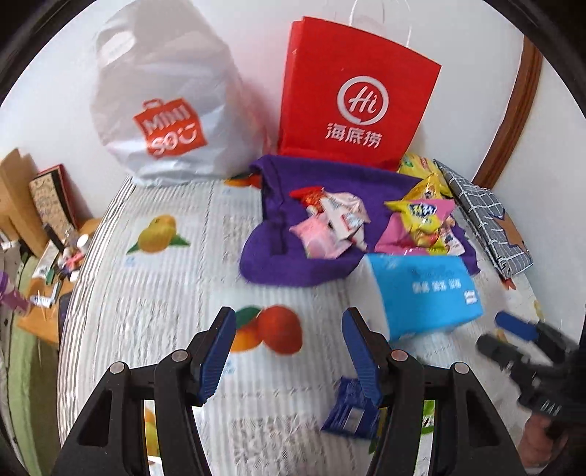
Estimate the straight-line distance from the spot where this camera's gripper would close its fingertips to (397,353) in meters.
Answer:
0.071

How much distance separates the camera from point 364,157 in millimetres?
354

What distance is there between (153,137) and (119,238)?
0.484 ft

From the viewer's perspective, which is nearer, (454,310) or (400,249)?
(454,310)

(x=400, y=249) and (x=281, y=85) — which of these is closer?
(x=400, y=249)

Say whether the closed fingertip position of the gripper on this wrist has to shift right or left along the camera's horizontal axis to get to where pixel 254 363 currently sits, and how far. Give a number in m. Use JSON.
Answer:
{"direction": "left", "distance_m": 0.031}

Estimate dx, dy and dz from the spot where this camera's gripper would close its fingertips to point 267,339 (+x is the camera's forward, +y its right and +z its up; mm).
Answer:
(72, -20, -46)

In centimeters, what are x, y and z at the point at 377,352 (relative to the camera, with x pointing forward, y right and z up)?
(7.7, 3.4, -3.8)

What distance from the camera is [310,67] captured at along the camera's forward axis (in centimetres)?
22.9

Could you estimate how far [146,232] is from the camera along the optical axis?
0.840 feet

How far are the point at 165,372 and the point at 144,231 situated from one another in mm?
254

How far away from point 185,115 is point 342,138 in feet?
0.798

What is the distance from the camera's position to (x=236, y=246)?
0.262 metres

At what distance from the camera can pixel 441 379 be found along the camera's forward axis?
61mm

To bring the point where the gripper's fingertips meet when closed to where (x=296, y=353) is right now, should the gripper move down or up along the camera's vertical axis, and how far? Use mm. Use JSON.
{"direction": "down", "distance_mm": 58}

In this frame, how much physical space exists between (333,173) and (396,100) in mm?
172

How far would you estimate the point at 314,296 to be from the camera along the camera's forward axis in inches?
9.35

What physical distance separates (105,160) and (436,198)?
70.9 cm

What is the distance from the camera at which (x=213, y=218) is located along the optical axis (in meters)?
0.285

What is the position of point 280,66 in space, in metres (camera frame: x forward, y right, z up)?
(0.303, -0.015, 0.342)

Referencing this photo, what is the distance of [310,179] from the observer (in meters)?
0.359

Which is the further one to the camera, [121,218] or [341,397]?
[121,218]

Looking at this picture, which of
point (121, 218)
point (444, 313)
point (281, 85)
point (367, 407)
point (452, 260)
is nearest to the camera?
point (367, 407)

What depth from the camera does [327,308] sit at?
0.230 meters

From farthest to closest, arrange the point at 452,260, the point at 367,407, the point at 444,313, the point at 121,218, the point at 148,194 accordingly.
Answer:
1. the point at 148,194
2. the point at 121,218
3. the point at 452,260
4. the point at 444,313
5. the point at 367,407

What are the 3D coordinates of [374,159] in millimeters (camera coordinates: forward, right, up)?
(355, 152, 170)

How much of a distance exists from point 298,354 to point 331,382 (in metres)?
0.042
